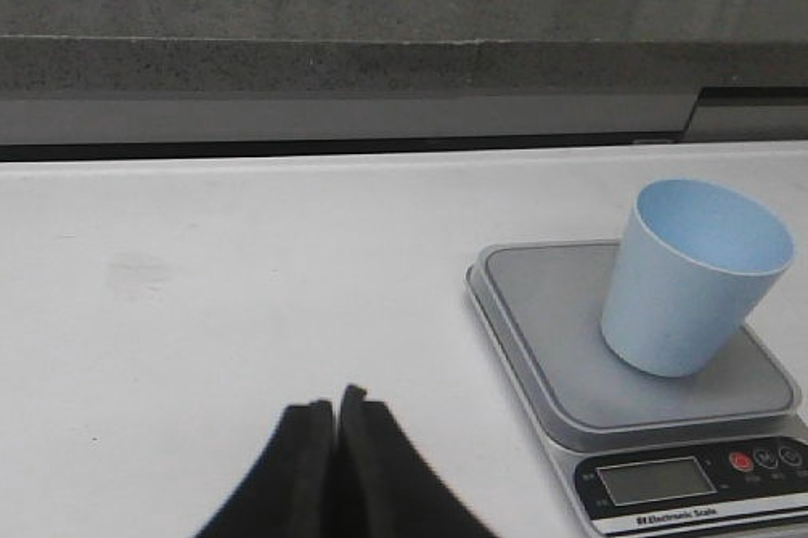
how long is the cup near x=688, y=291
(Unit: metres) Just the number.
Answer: 0.099
